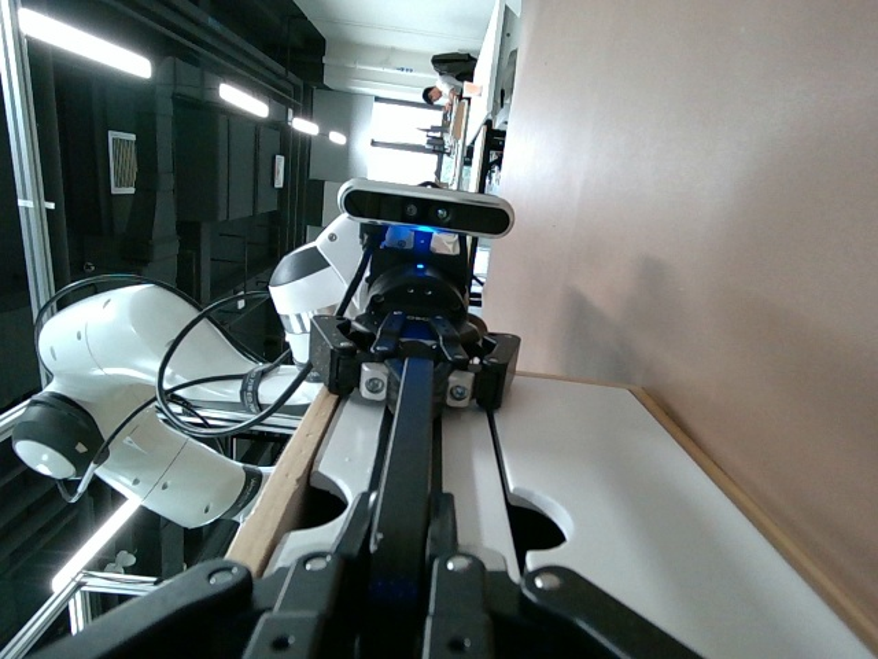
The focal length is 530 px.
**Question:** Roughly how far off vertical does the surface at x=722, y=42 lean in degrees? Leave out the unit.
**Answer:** 90

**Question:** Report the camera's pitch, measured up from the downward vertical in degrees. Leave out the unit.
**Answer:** 88

